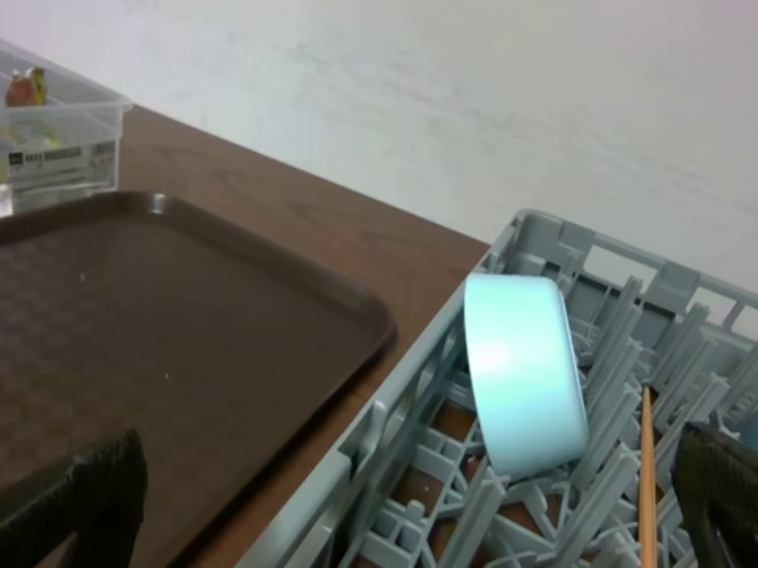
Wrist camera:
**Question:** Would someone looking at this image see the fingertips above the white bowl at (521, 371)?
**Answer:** no

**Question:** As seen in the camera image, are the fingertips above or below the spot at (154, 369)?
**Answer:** below

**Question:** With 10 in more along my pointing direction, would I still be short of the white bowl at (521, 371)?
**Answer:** no

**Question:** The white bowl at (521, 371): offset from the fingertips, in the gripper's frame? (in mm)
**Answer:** 50 right / 68 down / 131 forward

